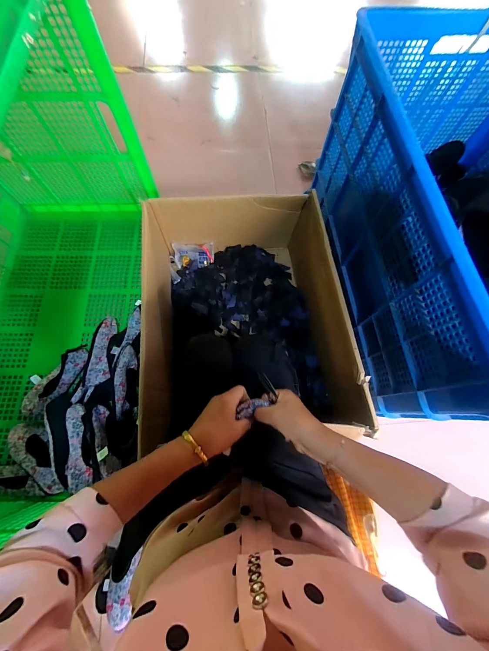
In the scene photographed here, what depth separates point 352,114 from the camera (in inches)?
28.06

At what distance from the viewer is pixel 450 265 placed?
0.440 m

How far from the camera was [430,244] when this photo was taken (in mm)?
491

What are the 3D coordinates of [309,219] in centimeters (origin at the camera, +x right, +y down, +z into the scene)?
(19.4, -31.9, 80.0)

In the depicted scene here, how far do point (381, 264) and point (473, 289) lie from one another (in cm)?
25.8

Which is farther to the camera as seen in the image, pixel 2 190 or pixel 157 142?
pixel 157 142

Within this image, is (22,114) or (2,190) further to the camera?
(2,190)

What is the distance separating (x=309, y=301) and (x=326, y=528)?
0.610 m

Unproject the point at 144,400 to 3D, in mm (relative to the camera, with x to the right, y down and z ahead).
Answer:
(-214, 160, 572)

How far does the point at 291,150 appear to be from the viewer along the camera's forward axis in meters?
1.226

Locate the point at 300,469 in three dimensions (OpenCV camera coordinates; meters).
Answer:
(0.096, 0.245, 0.454)

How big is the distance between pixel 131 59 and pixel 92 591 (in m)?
2.445

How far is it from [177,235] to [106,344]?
0.416m

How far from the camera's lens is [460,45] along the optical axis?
2.368 ft

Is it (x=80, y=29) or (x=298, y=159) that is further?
(x=298, y=159)

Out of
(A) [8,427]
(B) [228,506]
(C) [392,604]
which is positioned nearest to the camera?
(C) [392,604]

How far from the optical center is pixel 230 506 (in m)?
0.408

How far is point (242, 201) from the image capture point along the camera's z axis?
30.48 inches

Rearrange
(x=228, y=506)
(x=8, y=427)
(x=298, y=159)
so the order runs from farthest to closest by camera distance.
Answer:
1. (x=298, y=159)
2. (x=8, y=427)
3. (x=228, y=506)

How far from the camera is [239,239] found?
3.115 ft

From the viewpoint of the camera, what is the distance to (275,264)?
3.268 feet

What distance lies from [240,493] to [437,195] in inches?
23.65

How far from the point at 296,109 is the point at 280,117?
103mm
